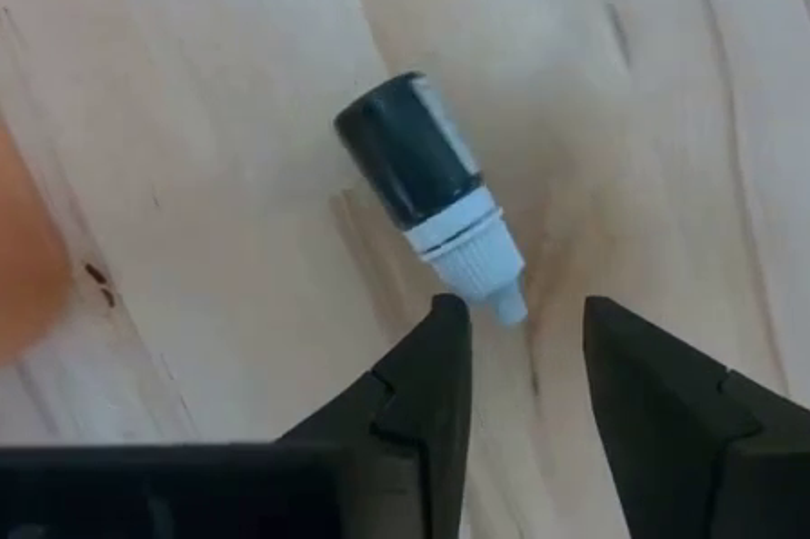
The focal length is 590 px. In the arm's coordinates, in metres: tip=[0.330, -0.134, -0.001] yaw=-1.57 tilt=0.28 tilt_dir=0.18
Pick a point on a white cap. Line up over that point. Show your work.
White cap: pixel (474, 250)
Where the gripper would land: (528, 311)
Error right in the picture ≈ -0.010 m
Error up in the picture ≈ 0.014 m
Picture right, in the arm's axes = (cos(yaw), sin(yaw)) = (cos(-1.57), sin(-1.57)) = (0.001, -1.000)
Picture up, in the arm's axes = (-sin(yaw), cos(yaw)) = (1.000, 0.001)
Move = error right · picture right + error up · picture up = -0.010 · (0.001, -1.000) + 0.014 · (1.000, 0.001) = (0.014, 0.010) m
New position = tip + move = (0.330, -0.134) + (0.014, 0.010) = (0.344, -0.124) m
Distance to move = √(0.014² + 0.010²) = 0.017 m
Lined up already (within 0.02 m)? 0.017 < 0.02, so yes
